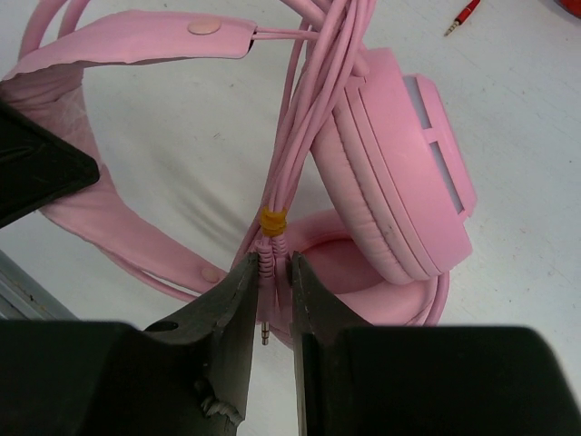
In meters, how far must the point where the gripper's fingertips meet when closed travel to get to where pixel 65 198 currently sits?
0.110

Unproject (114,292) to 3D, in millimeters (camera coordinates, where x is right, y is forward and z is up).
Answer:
(-155, 311, -61)

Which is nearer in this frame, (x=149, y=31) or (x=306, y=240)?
(x=149, y=31)

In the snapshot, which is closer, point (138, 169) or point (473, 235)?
point (473, 235)

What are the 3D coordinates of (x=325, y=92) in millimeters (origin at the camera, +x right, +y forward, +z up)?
(11, 118, 44)

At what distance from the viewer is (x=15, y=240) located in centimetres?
31.8

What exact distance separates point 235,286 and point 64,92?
0.125 m

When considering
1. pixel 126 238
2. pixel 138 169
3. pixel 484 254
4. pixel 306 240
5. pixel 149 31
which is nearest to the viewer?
pixel 149 31

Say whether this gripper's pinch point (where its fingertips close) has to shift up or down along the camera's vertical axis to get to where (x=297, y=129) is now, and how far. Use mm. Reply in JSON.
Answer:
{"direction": "up", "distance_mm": 49}

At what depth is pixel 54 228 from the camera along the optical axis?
0.316m

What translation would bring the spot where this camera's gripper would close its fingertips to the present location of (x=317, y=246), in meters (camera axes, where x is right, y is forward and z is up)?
(0.022, 0.069, 0.002)

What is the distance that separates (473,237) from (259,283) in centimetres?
22.1

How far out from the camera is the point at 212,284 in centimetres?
20.2

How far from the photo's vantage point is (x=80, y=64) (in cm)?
13.1

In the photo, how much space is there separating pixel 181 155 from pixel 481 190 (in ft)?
0.836

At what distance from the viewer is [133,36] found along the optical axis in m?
0.123

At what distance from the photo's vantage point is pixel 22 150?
14.8 cm

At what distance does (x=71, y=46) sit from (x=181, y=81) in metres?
0.193

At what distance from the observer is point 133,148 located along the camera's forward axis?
12.26 inches

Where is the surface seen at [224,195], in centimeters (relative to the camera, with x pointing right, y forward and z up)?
(-5.7, 30.5, 2.4)

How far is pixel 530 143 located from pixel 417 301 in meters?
0.207

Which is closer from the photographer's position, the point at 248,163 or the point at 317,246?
the point at 317,246

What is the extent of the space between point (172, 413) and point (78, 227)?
156 mm

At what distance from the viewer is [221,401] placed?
0.068m

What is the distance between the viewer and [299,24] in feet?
0.992

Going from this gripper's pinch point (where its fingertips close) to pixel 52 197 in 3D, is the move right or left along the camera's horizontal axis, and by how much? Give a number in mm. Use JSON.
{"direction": "left", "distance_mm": 104}

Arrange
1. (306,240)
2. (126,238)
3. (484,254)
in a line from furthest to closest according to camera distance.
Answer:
(484,254) > (306,240) > (126,238)
